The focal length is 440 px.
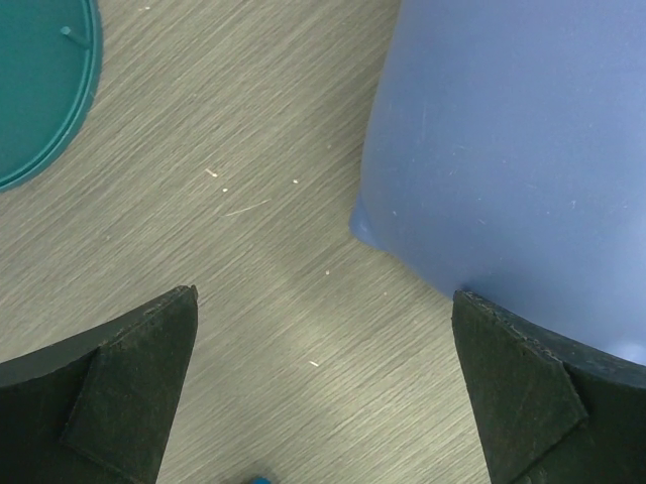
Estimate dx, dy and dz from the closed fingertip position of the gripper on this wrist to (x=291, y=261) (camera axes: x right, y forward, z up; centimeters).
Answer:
(-2.4, 18.2, 0.4)

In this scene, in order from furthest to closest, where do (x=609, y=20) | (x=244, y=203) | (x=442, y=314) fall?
(x=244, y=203)
(x=442, y=314)
(x=609, y=20)

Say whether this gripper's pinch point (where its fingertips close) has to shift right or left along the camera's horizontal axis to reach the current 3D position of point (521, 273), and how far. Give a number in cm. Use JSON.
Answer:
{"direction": "right", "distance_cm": 6.1}

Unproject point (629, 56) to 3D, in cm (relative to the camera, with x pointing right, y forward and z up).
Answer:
(7.9, 11.0, 4.8)

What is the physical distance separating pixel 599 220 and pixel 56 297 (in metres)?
0.384

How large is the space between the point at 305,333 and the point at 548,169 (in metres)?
0.236

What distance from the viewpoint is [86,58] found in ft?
1.135

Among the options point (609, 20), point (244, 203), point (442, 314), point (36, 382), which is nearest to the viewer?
point (36, 382)

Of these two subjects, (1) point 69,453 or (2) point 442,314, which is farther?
(2) point 442,314

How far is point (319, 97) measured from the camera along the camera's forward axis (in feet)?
1.081

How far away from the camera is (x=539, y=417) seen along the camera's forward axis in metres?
0.087

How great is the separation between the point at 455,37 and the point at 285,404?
27.9 centimetres

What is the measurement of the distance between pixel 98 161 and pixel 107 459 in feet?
1.040

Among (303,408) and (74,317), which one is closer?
(303,408)

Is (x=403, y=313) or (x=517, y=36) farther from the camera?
(x=403, y=313)

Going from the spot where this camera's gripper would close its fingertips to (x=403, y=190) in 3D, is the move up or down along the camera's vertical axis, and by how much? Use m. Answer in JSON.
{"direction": "up", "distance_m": 0.037}

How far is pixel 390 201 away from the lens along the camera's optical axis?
0.538 ft

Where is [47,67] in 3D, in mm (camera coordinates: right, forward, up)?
(-197, 315, 126)

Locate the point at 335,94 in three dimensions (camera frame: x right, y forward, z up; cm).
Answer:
(1.0, 32.8, 11.1)

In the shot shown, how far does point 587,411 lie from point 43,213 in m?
0.402

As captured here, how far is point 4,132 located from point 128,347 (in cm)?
29.9

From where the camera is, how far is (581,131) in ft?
0.389

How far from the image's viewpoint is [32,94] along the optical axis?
31.2 cm

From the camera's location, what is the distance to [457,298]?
143 mm

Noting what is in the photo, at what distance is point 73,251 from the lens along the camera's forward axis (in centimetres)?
35.7

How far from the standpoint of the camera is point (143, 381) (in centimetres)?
10.7

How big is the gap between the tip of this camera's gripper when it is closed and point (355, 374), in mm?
193
